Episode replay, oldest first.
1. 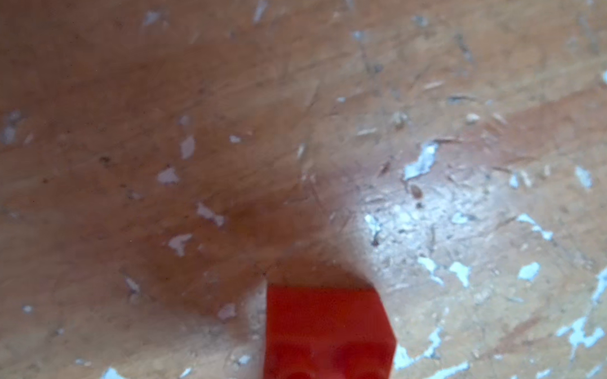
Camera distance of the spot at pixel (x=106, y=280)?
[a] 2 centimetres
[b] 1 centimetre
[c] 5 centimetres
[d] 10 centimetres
[d]
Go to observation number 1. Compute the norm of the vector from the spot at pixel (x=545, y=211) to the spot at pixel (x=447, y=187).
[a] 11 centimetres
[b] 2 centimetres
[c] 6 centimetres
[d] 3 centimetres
[d]
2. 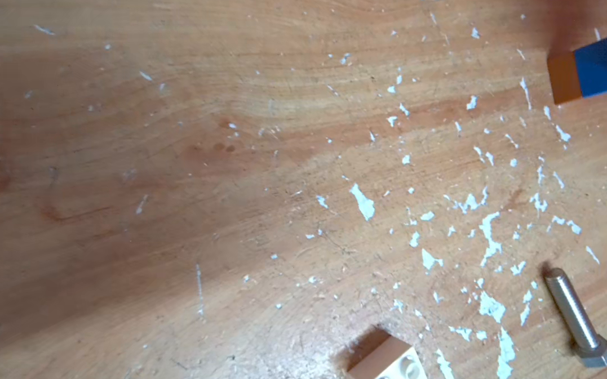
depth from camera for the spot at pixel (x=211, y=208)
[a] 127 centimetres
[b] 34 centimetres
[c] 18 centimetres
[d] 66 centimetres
[c]
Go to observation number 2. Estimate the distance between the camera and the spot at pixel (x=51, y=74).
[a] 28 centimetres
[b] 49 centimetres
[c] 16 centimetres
[c]
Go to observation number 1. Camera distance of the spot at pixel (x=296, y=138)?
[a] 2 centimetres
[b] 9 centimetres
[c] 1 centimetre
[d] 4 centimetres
[b]
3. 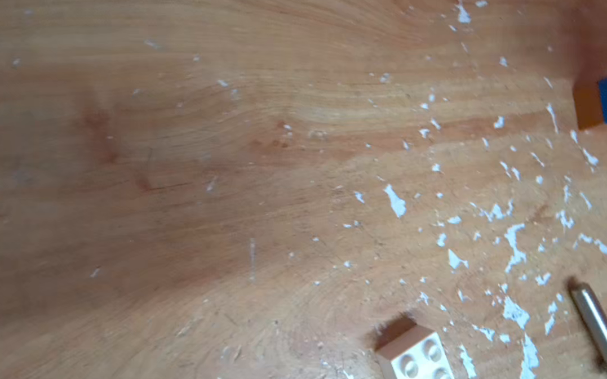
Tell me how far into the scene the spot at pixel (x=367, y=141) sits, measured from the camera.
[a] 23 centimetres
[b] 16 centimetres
[a]
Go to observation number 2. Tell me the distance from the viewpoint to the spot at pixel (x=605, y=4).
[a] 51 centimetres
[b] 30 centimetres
[b]
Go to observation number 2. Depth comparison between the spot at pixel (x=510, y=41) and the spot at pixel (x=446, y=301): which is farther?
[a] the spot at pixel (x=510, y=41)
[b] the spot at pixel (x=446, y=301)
[a]
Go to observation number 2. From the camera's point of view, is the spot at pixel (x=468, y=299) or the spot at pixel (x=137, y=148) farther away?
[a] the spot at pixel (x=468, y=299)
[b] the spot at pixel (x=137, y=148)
[a]
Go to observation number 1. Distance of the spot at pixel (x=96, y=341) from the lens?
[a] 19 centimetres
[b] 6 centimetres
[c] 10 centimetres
[c]
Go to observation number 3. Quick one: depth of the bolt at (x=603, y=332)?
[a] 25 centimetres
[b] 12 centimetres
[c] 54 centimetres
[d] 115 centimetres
[a]
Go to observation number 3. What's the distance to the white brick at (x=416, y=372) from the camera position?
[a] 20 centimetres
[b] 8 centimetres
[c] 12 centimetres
[a]
